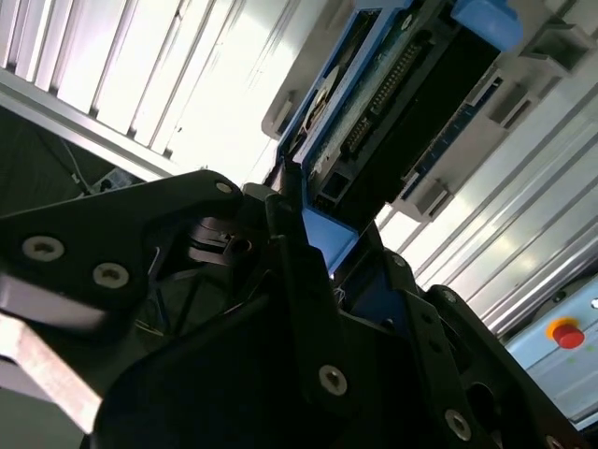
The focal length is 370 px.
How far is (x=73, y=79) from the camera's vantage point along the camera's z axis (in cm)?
35.2

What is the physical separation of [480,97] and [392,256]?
263mm

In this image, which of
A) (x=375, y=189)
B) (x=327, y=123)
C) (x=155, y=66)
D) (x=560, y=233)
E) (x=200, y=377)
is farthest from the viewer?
(x=560, y=233)

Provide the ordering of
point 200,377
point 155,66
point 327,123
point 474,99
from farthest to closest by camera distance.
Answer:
point 155,66
point 474,99
point 327,123
point 200,377

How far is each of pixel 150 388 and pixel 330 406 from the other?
28 millimetres

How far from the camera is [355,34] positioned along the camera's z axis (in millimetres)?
184

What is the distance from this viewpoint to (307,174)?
14.5cm

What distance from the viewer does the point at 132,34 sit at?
33.2 cm

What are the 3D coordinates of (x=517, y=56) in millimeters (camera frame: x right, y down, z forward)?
(195, -148, 326)

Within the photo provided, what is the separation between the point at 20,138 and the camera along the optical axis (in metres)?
1.235

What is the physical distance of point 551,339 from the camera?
445 millimetres

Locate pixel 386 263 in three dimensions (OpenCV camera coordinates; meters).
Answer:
(0.029, 0.013, 0.121)

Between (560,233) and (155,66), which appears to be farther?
(560,233)

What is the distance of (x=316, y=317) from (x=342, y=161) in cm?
6.2

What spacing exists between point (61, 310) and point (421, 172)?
34.4 centimetres

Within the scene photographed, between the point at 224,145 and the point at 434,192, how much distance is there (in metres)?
0.220

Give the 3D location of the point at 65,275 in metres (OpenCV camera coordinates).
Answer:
(-0.039, 0.009, 0.062)

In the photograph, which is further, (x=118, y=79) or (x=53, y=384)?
(x=118, y=79)

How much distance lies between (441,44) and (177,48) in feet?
0.984

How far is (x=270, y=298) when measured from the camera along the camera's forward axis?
85 millimetres

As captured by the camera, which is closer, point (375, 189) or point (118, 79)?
point (375, 189)

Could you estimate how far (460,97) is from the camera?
106 millimetres

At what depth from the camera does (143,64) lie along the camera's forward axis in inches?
13.55
